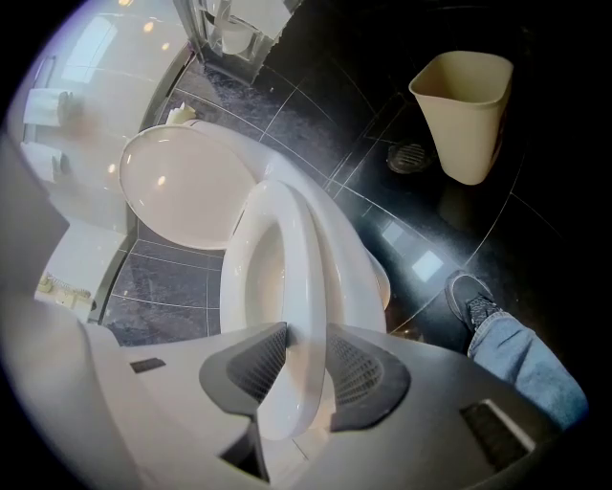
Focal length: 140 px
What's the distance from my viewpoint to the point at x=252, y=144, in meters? Approximately 0.371 meters.
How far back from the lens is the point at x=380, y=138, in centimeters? Approximately 55.0 centimeters.
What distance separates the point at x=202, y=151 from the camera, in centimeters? Approximately 27.8 centimeters.
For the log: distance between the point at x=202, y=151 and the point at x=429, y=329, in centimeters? Approximately 78.1 centimeters.
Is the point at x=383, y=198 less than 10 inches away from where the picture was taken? Nope.
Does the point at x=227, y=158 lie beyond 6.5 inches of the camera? Yep.
